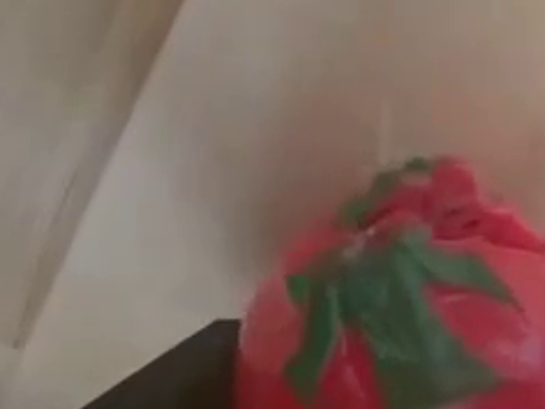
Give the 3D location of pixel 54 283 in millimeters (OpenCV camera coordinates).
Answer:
(-33, 12, 118)

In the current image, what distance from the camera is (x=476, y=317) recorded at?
0.07 metres

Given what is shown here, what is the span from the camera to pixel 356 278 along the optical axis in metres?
0.08

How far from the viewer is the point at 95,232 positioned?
0.364ft

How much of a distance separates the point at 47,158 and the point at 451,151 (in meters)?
0.05

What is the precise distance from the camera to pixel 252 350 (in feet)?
0.28

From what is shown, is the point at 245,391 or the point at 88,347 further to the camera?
the point at 88,347

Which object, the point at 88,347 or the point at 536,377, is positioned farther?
the point at 88,347

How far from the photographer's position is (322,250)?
0.09m

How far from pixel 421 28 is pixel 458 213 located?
0.02 meters

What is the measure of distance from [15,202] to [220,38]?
0.127 feet

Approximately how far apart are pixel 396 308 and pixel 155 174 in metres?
0.04

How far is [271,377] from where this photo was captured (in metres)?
0.08

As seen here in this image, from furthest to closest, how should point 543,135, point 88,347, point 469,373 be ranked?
point 88,347 → point 543,135 → point 469,373

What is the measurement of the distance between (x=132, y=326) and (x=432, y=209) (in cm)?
5.8

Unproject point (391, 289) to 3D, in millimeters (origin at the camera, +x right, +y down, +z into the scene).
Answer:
(13, 9, 77)

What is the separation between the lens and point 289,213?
108 millimetres

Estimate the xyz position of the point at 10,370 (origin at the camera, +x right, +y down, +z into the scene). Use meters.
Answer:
(-0.044, 0.028, 0.131)

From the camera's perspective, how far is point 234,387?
92 mm

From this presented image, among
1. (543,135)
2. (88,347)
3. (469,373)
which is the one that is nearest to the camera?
(469,373)

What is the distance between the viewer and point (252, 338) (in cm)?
8.8

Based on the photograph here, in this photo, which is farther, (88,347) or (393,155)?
(88,347)
